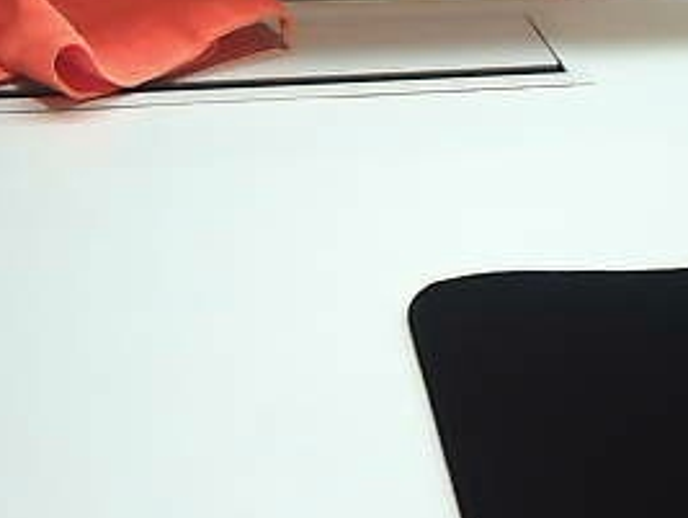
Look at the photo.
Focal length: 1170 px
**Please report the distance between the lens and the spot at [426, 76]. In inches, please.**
24.3in or so.

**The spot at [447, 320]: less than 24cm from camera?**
no

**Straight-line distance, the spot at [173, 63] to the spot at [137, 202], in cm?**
It's about 13.7cm.

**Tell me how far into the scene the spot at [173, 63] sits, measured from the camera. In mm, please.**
Maybe 617mm.

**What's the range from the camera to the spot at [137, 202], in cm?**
About 50.3cm.

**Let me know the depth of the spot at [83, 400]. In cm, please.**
38.8cm.

